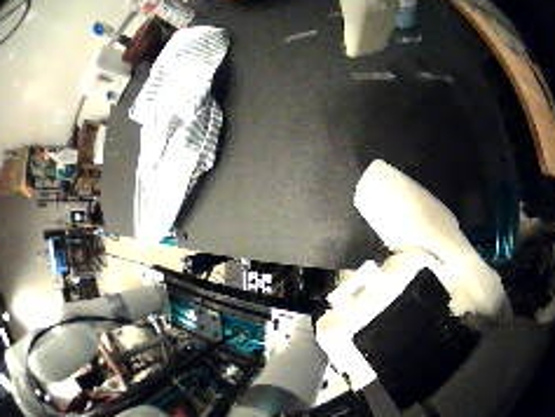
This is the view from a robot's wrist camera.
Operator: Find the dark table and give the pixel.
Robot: (300, 125)
